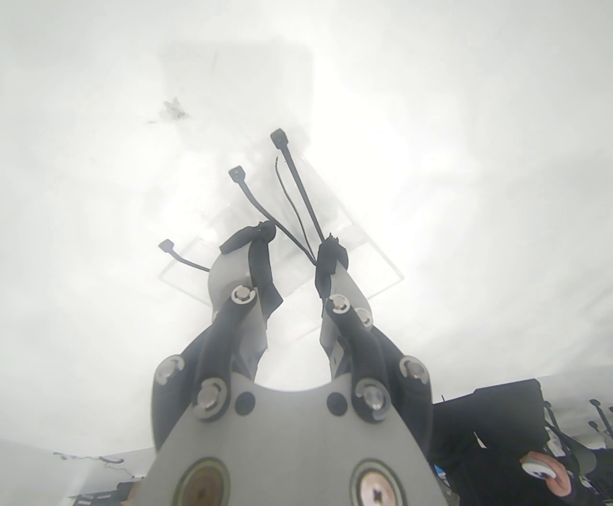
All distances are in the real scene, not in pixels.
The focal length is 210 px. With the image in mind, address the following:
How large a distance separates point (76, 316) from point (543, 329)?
451 millimetres

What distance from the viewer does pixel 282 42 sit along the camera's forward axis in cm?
9.4

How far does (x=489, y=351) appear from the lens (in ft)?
0.795

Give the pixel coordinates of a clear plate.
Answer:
(378, 274)

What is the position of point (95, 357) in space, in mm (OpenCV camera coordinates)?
(-205, 109, 219)

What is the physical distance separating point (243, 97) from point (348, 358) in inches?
4.90

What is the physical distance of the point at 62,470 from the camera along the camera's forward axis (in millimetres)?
2926

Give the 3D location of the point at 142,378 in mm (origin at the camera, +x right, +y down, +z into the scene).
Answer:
(-175, 147, 246)

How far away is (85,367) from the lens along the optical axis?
229 millimetres

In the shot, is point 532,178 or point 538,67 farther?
point 532,178

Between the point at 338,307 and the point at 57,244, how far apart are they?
0.632ft

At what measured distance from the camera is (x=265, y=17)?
0.090 m

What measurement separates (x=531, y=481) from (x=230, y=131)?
1.251m

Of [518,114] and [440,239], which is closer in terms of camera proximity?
[518,114]

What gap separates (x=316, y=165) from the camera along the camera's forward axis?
0.124 metres

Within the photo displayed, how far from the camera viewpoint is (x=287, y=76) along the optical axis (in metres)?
0.101

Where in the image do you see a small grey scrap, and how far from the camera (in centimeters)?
(173,112), 10.7 centimeters

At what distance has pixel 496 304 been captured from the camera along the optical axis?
0.198m

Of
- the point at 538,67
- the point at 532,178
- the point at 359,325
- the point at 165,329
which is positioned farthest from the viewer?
the point at 165,329
